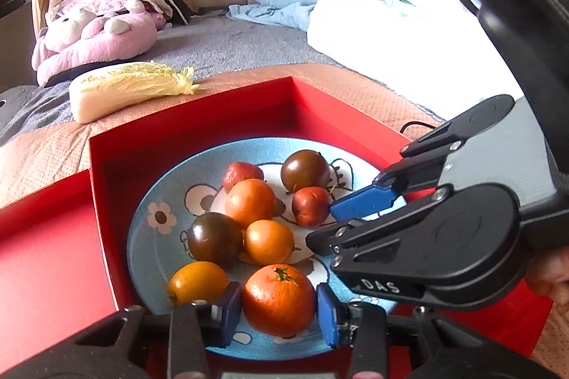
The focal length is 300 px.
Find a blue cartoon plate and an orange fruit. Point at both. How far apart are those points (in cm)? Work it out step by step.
Blue cartoon plate: pixel (190, 190), depth ~ 25.5 cm
Orange fruit: pixel (278, 296), depth ~ 14.2 cm
Difference in the image plane ~ 9.9 cm
Depth difference = 25.5 - 14.2 = 11.3 cm
Total distance = sqrt(difference in the image plane**2 + depth difference**2) = sqrt(9.9**2 + 11.3**2) = 15.0 cm
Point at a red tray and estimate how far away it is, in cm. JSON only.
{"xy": [35, 265], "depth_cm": 20.5}
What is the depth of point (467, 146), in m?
0.118
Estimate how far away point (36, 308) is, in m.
0.176
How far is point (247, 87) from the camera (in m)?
0.304
